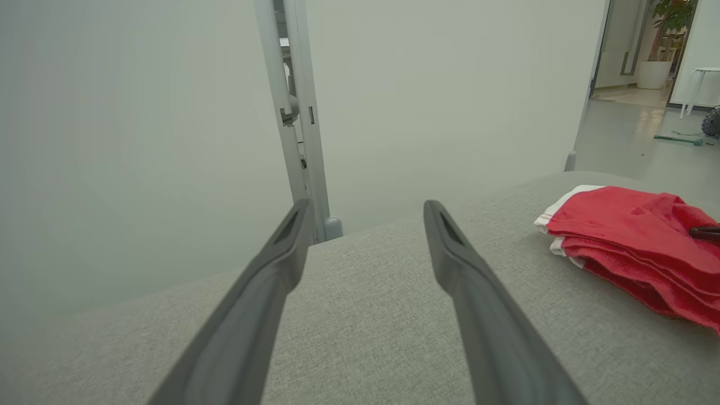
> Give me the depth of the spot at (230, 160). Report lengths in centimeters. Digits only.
53.9
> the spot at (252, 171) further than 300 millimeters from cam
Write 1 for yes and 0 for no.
1
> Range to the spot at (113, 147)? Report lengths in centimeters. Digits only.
45.5
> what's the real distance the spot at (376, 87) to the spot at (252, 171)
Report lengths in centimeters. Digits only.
31.5
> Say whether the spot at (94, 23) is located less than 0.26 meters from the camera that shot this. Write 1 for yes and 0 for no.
0
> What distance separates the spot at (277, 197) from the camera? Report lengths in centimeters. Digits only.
60.3
